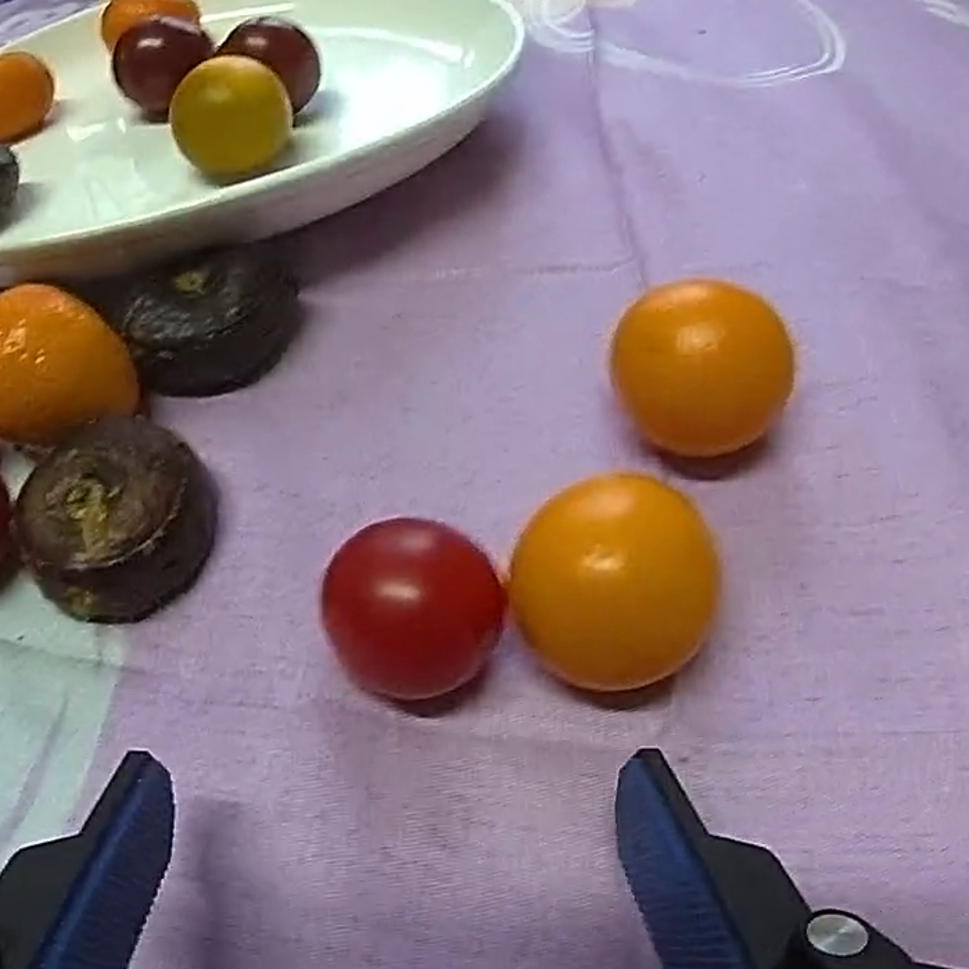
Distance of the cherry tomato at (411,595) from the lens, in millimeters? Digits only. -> 134
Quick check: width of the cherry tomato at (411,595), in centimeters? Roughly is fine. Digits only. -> 3
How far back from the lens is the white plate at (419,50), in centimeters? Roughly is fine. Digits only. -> 30
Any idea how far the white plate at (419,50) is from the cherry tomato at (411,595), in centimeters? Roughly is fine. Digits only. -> 27
